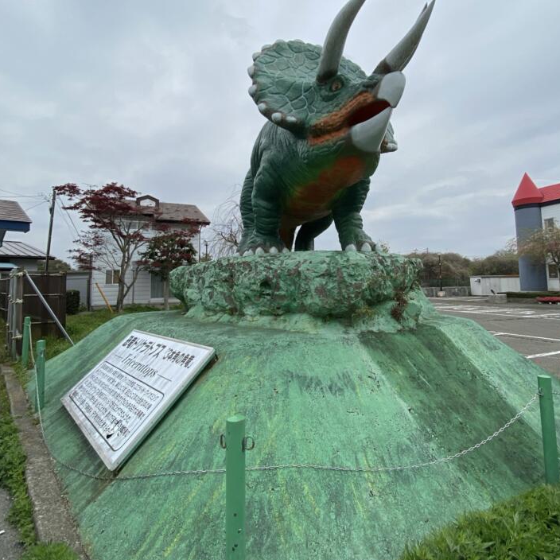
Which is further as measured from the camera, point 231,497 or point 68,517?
point 68,517

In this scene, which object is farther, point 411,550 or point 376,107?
point 376,107

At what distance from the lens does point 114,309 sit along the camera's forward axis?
57.0 ft

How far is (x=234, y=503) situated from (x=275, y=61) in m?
3.53

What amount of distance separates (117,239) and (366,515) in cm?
1675

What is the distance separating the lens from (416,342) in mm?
2934

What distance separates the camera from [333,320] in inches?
116

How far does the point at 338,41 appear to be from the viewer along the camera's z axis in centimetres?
268

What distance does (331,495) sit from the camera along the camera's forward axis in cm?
178

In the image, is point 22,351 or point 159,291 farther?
point 159,291

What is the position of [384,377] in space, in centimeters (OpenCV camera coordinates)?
(70, 65, 245)

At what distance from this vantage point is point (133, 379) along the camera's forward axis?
9.86ft

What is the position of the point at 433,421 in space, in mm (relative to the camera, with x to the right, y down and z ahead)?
(951, 882, 2264)

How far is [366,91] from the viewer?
261 centimetres

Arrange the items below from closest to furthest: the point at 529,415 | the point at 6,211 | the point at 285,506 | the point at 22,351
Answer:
the point at 285,506 < the point at 529,415 < the point at 22,351 < the point at 6,211

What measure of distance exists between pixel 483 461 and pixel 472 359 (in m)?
1.01

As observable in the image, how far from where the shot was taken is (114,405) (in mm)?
2883

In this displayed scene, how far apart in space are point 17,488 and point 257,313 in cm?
217

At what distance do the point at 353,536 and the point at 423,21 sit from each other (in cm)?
299

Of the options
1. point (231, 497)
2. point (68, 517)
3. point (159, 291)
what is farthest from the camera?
point (159, 291)

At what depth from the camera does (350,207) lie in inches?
153

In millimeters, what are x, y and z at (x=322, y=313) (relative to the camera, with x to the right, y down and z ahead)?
(333, 259, 2893)

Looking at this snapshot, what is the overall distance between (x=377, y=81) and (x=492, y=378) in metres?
2.37
